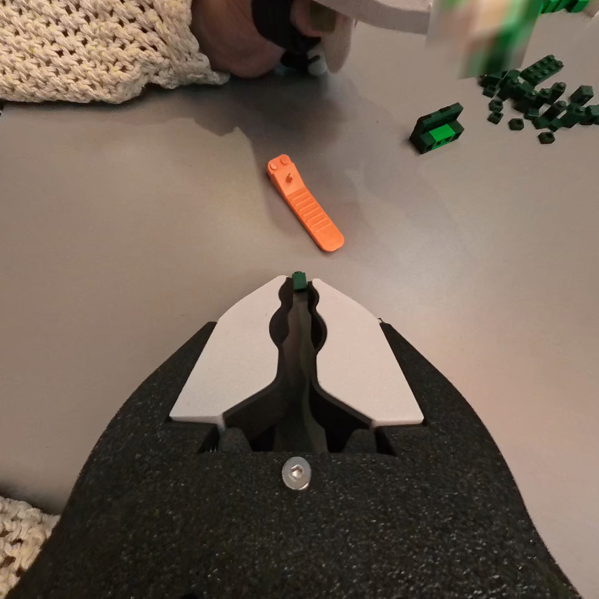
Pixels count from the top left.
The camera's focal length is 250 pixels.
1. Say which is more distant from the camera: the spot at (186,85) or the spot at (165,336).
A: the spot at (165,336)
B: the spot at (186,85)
B
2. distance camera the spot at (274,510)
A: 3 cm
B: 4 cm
B
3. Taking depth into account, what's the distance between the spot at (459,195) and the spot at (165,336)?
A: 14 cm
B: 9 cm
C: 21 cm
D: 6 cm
C
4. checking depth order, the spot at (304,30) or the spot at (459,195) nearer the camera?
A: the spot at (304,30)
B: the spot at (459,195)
A
